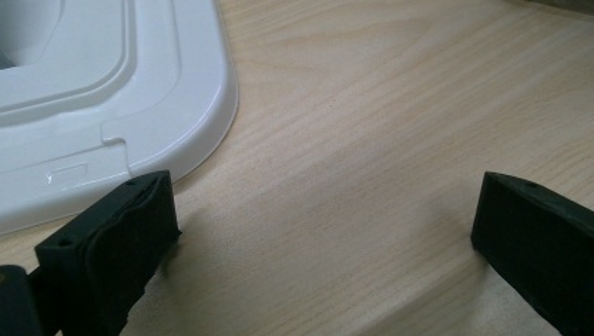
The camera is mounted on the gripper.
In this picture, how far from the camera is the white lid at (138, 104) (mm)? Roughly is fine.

approximately 112 mm

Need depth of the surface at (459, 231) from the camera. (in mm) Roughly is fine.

approximately 99 mm

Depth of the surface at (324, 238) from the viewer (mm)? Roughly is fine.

approximately 98 mm

